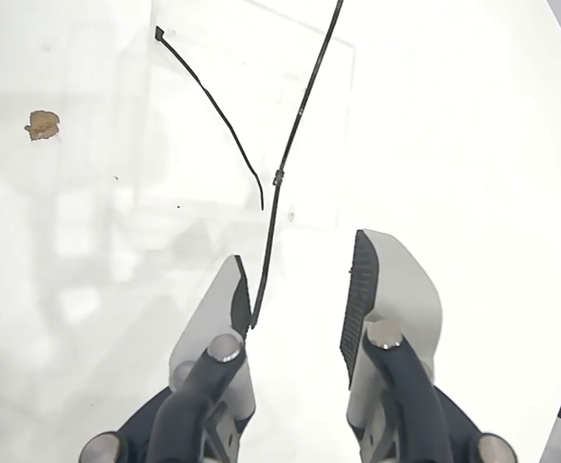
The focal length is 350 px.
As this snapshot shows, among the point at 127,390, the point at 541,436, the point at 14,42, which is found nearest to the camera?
the point at 14,42

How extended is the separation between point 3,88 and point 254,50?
11.5 centimetres

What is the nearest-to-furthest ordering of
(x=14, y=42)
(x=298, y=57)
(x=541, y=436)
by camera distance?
(x=14, y=42)
(x=298, y=57)
(x=541, y=436)

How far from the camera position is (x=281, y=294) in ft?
0.69

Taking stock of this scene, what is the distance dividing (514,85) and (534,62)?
0.151ft

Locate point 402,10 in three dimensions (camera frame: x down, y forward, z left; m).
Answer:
(-0.154, 0.240, -0.084)

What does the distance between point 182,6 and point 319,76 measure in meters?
0.08

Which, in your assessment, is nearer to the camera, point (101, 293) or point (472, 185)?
point (101, 293)

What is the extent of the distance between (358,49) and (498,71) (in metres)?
0.16

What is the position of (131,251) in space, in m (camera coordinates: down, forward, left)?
(0.011, 0.174, 0.071)

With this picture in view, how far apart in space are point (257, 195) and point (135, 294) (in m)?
0.08

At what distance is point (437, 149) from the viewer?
265mm

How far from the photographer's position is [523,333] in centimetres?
33.7

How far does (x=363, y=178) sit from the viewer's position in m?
0.23

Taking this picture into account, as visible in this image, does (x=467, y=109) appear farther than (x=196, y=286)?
Yes

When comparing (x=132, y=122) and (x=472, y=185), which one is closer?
(x=132, y=122)

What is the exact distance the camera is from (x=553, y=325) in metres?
0.37

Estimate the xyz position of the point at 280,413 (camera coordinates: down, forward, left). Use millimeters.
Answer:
(113, 215, 1)

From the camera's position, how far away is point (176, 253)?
0.18m

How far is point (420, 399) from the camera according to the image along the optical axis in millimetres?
65

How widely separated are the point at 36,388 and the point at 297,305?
13.1 cm

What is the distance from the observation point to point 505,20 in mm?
294

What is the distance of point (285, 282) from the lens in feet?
0.69
